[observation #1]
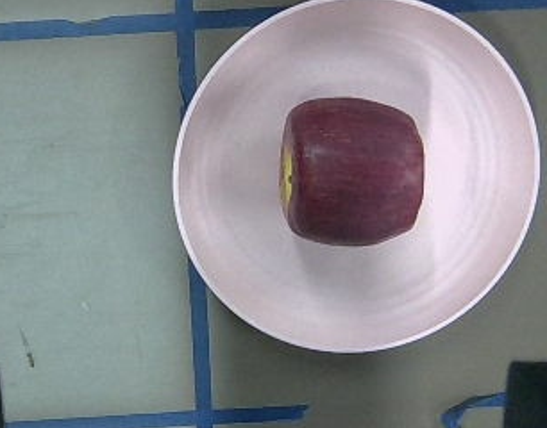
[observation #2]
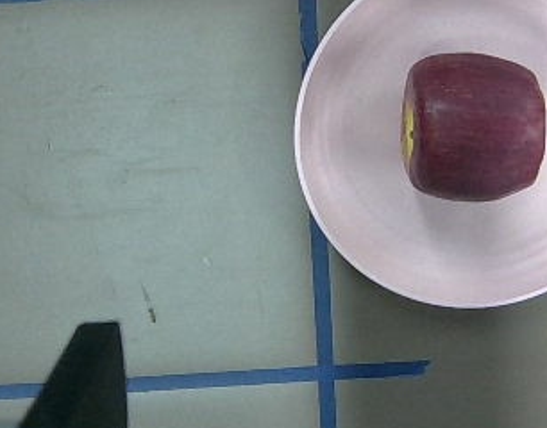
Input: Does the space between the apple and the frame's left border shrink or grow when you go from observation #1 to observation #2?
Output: Grow
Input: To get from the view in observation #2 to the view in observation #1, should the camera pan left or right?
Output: Right
